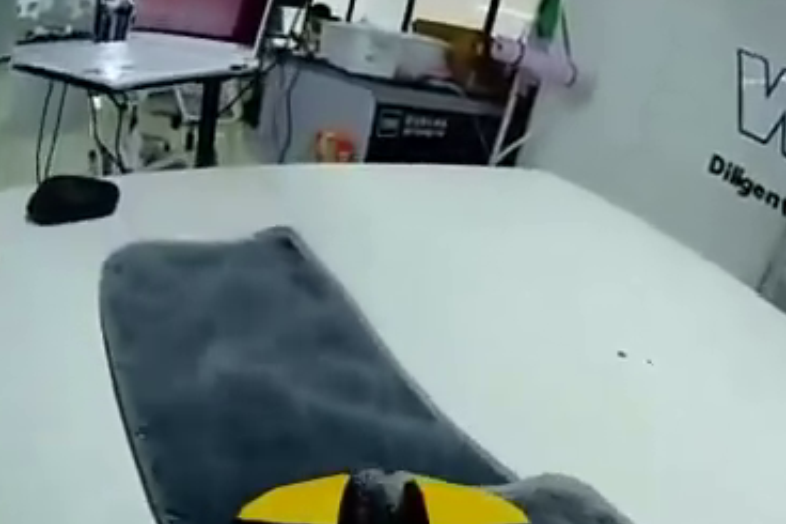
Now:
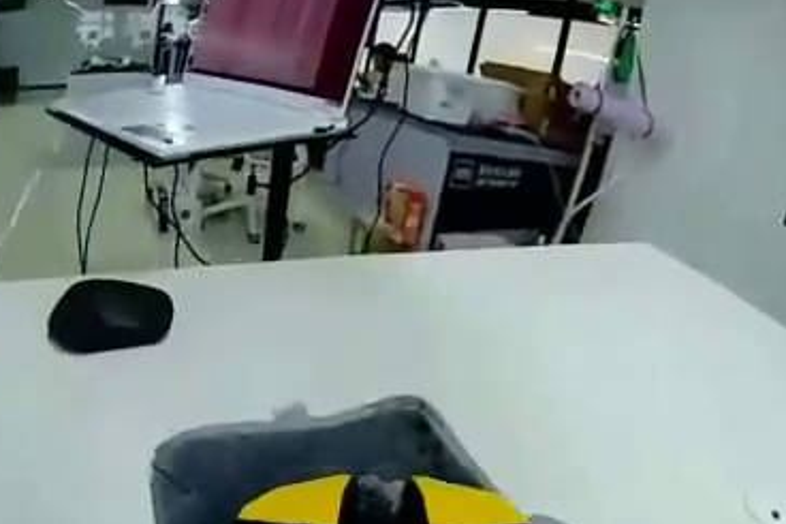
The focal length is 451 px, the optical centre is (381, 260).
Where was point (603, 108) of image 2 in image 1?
[524, 59]
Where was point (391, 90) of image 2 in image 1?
[322, 47]
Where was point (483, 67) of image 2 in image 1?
[415, 24]
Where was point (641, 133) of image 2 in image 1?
[564, 84]
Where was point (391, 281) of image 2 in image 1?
[291, 181]
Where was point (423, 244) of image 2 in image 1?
hidden
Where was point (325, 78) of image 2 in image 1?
[242, 27]
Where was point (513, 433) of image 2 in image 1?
[369, 269]
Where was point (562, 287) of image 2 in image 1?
[442, 190]
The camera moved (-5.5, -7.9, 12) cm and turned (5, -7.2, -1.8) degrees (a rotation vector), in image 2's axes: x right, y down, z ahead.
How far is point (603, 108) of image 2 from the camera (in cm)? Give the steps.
Match in image 1: (524, 59)
Lens distortion: too large to triangulate
Depth ~ 184.9 cm
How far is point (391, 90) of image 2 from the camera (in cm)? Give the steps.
Match in image 1: (322, 47)
Lens distortion: too large to triangulate
Depth ~ 233.7 cm
